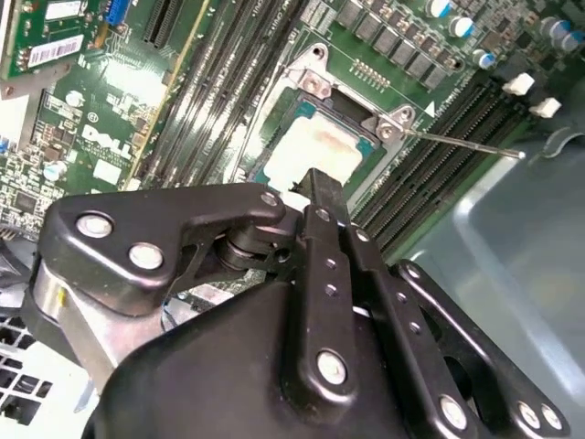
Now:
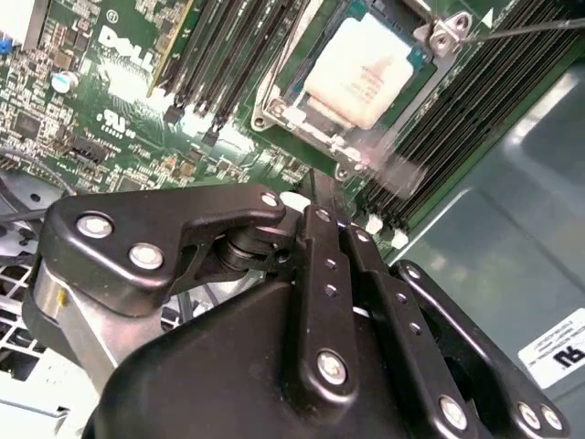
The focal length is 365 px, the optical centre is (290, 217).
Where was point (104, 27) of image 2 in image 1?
[86, 126]
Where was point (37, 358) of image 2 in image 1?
[40, 403]
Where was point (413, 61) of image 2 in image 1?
[362, 149]
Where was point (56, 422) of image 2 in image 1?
out of view
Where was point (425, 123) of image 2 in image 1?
[379, 196]
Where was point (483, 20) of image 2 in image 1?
[425, 111]
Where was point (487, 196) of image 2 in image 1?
[437, 262]
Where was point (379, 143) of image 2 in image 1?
hidden
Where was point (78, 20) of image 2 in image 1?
[63, 121]
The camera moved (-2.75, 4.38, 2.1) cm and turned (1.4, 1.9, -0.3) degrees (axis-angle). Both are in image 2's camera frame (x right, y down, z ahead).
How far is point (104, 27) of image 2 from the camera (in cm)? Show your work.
Same point in image 1: (86, 126)
Lens distortion: small
Without the rotation = (86, 126) rotated by (-1.4, -1.9, 0.3) degrees = (72, 133)
Shift in y = 133 - 27 = 106 px
Pixels from centre = 133 - 217 = -84 px
Depth = (focal length × move down - pixels from centre × move ahead) / shift = (365 × 4.38 - (-84) × 2.1) / 106 = (1598.7 - (-176.4)) / 106 = 1775.1 / 106 = 16.7 cm
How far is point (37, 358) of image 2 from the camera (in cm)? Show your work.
Same point in image 1: (40, 403)
Lens distortion: small
Without the rotation = (40, 403) rotated by (-1.4, -1.9, 0.3) degrees = (17, 418)
Shift in y = 418 - 358 = 60 px
Pixels from centre = 418 - 217 = 201 px
Depth = (focal length × move down - pixels from centre × move ahead) / shift = (365 × 4.38 - 201 × 2.1) / 60 = (1598.7 - 422.1) / 60 = 1176.6 / 60 = 19.6 cm
